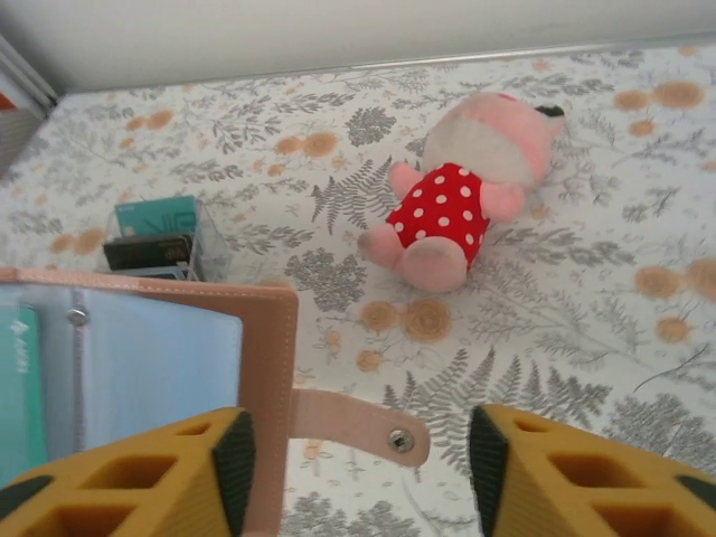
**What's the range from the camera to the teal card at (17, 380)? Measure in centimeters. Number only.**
14.4

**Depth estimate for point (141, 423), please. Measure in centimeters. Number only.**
14.7

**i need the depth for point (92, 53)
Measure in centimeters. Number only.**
71.5

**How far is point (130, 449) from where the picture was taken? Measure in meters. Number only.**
0.072

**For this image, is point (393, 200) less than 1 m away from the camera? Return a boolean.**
true

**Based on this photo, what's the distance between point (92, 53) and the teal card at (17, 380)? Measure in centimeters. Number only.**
76.3

